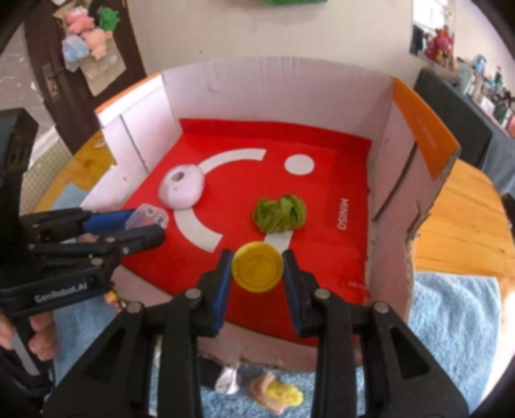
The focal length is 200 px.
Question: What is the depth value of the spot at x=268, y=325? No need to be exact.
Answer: 11 cm

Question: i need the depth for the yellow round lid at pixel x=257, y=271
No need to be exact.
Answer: 11 cm

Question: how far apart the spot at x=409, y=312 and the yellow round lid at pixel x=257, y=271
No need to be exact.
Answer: 9 cm

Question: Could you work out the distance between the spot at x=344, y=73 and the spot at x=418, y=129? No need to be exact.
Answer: 10 cm

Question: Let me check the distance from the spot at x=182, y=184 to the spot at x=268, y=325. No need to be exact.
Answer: 14 cm

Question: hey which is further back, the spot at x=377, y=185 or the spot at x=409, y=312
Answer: the spot at x=377, y=185

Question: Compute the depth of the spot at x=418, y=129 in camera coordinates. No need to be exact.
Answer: 8 cm

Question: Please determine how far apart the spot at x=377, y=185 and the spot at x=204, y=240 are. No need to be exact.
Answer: 17 cm

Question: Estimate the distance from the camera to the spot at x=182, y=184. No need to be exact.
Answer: 18 cm

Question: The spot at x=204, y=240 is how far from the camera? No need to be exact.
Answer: 16 cm

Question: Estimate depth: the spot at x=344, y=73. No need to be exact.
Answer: 14 cm

